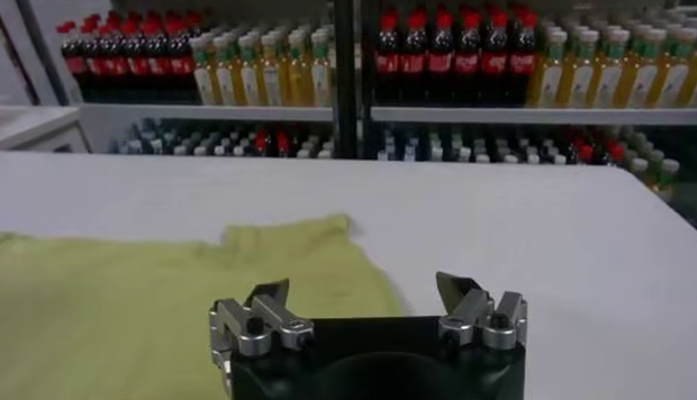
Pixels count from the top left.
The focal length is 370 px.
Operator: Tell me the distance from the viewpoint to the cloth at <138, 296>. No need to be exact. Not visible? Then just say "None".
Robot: 378 mm
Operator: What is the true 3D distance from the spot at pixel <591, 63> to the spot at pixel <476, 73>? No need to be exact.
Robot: 284 mm
